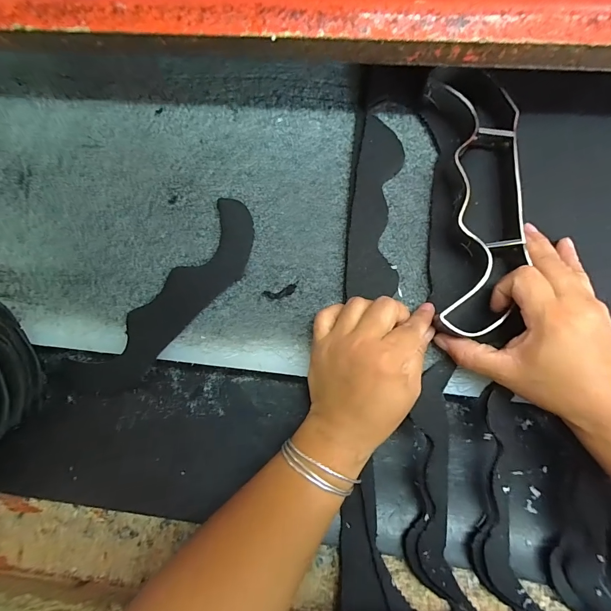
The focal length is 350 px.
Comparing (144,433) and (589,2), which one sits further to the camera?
(144,433)

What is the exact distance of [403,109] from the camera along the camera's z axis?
0.35m

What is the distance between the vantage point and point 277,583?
0.784 ft

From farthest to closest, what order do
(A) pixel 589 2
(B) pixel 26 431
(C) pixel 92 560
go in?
1. (B) pixel 26 431
2. (C) pixel 92 560
3. (A) pixel 589 2

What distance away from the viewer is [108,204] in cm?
35.1

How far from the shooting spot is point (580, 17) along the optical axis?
0.25m

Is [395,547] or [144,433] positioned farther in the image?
[144,433]

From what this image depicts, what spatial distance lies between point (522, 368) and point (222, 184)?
307 mm

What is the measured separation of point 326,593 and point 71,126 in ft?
1.67

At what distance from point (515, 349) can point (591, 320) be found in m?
0.05

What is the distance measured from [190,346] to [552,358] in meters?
0.29

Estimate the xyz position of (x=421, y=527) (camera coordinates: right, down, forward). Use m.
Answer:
(0.099, 0.189, 0.300)

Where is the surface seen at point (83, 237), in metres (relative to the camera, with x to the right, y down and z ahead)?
(-0.219, -0.067, 0.348)

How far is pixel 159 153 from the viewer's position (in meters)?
0.36

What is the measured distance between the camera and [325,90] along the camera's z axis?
356mm

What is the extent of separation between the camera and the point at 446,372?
30.2 centimetres

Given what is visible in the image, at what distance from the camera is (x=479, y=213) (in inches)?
12.28

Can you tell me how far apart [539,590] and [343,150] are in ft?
1.40

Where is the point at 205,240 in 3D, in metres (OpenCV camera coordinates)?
(-0.097, -0.063, 0.343)

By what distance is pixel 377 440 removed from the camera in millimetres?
269

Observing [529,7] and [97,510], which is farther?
[97,510]

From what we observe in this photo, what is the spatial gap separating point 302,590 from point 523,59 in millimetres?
467

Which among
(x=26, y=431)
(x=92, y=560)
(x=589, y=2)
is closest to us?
(x=589, y=2)
